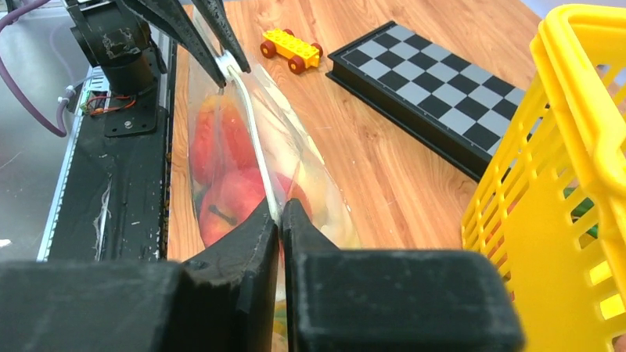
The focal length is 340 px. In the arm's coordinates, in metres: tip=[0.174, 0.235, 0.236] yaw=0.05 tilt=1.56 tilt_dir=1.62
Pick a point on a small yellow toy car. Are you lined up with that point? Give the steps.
Small yellow toy car: at (302, 54)
Spot straight below the gripper: (282, 326)
Offset right in the image: about 0.020 m
Offset up in the image: about 0.394 m
Image right, in the arm's axes = (cos(yaw), sin(yaw)) = (cos(0.05), sin(0.05)) = (0.999, 0.050)
Image up, in the arm's axes = (-sin(yaw), cos(yaw)) = (-0.050, 0.999)
Move = offset right * image right + offset up * image up = 0.020 * (0.999, 0.050) + 0.394 * (-0.050, 0.999) = (0.000, 0.395) m
New position = tip + move = (0.174, 0.235) + (0.000, 0.395) = (0.174, 0.630) m
Length of the move = sqrt(0.000^2 + 0.395^2) = 0.395 m
Lined up (within 0.02 m)? 0.395 >= 0.02, so no
